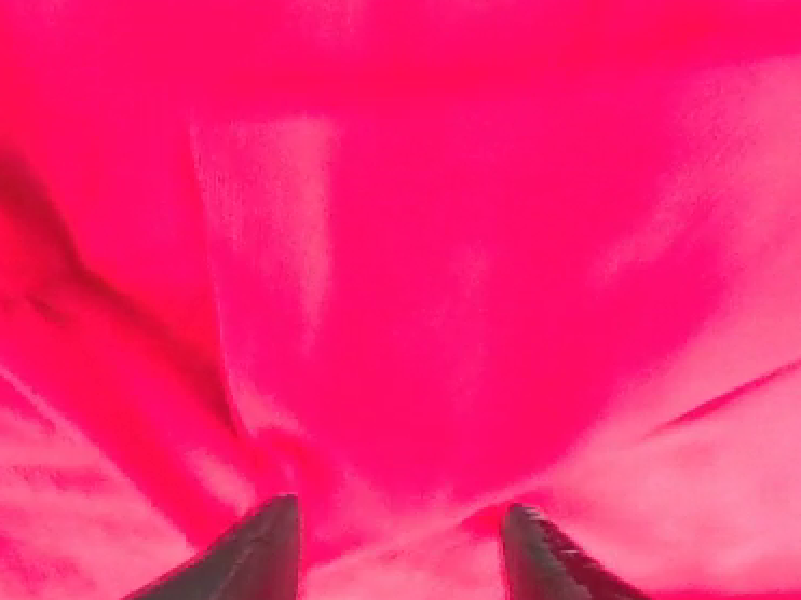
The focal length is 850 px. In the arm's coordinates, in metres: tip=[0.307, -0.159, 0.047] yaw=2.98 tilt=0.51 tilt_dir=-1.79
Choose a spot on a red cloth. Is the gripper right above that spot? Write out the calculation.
Red cloth: at (691, 249)
Where the gripper would land: (400, 467)
Error right in the picture ~ 0.056 m
Error up in the picture ~ 0.046 m
Picture right, in the arm's axes = (cos(yaw), sin(yaw)) = (cos(2.98), sin(2.98)) = (-0.987, 0.161)
Picture up, in the arm's axes = (-sin(yaw), cos(yaw)) = (-0.161, -0.987)
Move = error right * picture right + error up * picture up = 0.056 * (-0.987, 0.161) + 0.046 * (-0.161, -0.987) = (-0.063, -0.036) m
Target = tip + move = (0.307, -0.159) + (-0.063, -0.036) = (0.244, -0.195) m
Distance to move = sqrt((-0.063)**2 + (-0.036)**2) = 0.073 m
Lined up (within 0.02 m)? 0.073 >= 0.02, so no
